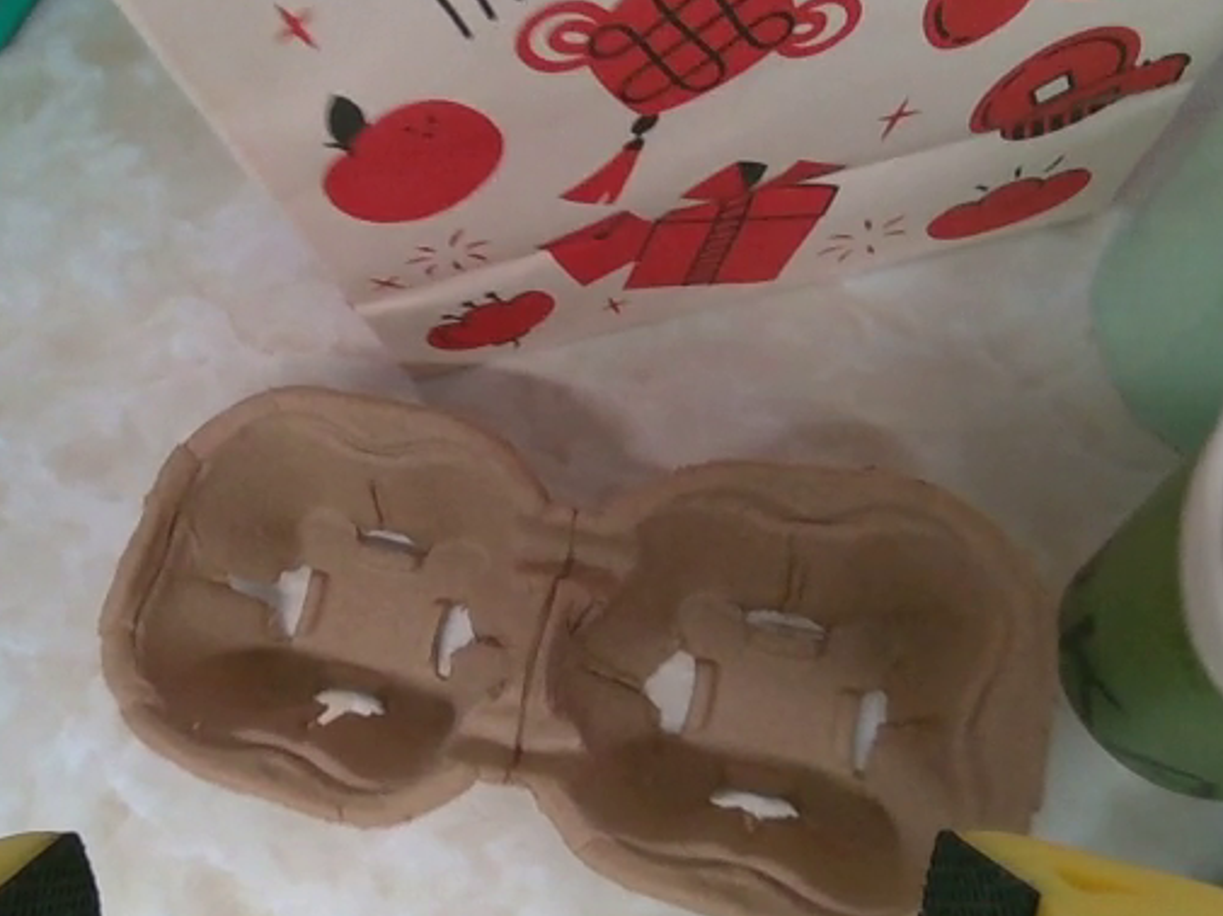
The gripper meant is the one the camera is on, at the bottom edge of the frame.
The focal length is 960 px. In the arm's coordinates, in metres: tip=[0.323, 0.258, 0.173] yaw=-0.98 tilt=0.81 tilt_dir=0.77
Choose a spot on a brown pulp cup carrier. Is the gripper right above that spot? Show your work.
Brown pulp cup carrier: at (751, 674)
Going straight down, the gripper lands at: (613, 872)
Gap right in the picture ≈ 0.035 m
Gap up in the picture ≈ 0.048 m
Picture right, in the arm's axes = (cos(yaw), sin(yaw)) = (cos(-0.98), sin(-0.98)) = (0.557, -0.830)
Picture up, in the arm's axes = (-sin(yaw), cos(yaw)) = (0.830, 0.557)
Move = gap right × picture right + gap up × picture up = 0.035 × (0.557, -0.830) + 0.048 × (0.830, 0.557) = (0.059, -0.002) m
Target = tip + move = (0.323, 0.258) + (0.059, -0.002) = (0.382, 0.256) m
Distance to move = √(0.059² + (-0.002)²) = 0.059 m
Lined up (within 0.02 m)? 0.059 ≥ 0.02, so no
